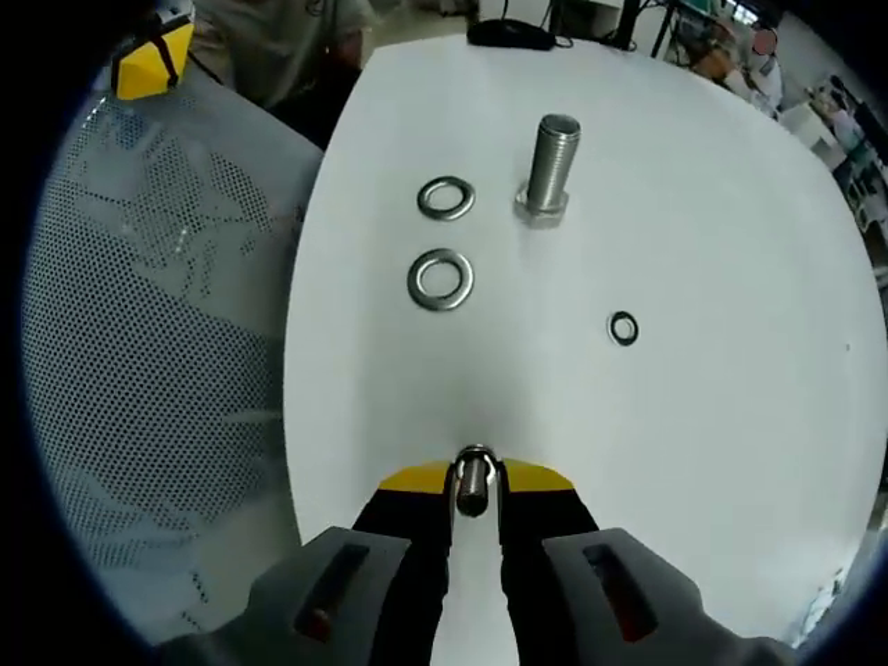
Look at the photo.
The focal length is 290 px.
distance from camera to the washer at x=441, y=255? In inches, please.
6.4 in
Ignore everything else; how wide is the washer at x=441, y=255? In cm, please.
3.7 cm
